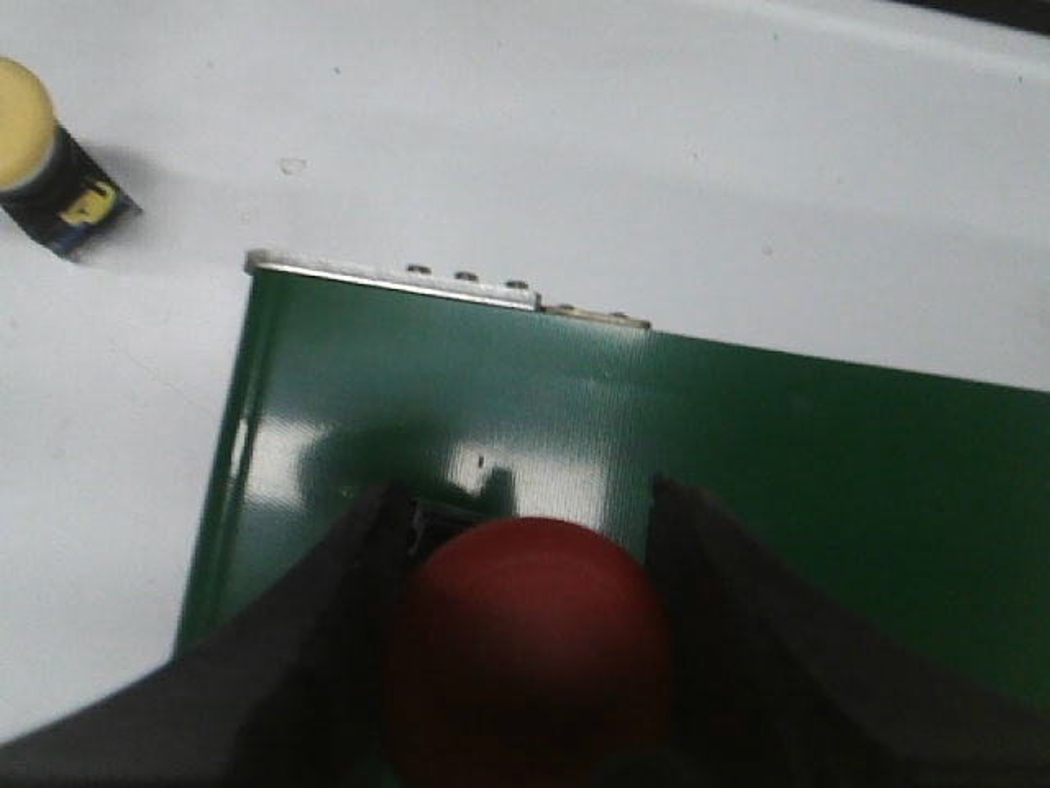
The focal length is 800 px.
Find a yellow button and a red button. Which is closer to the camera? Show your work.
Yellow button: at (35, 151), depth ≈ 20.9 cm
Red button: at (529, 632), depth ≈ 10.0 cm
Depths: 10.0 < 20.9
Closer to the camera: red button
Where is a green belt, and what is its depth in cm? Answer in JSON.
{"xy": [788, 476], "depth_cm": 22.9}
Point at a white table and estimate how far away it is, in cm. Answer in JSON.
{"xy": [576, 132], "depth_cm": 30.6}
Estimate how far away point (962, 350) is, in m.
0.318
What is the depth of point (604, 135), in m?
0.308
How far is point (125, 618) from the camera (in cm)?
26.0
